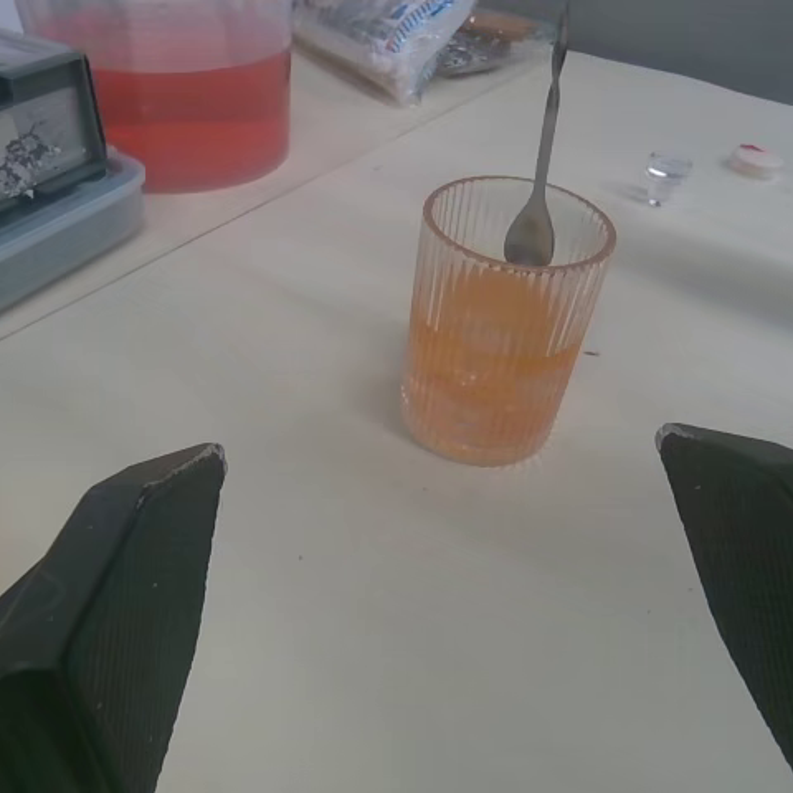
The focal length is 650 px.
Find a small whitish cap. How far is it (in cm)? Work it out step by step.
Position in the image: (749, 161)
Edges: (732, 152), (778, 172)
Span in the image = √((778 - 732)² + (172 - 152)²) = 50 px
True span ≈ 3.7 cm
Depth = focal length · true span / span in the image = 650 · 3.7 / 50 = 48.1 cm
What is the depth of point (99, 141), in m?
0.34
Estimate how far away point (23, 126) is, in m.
0.31
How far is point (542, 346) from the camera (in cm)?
22.5
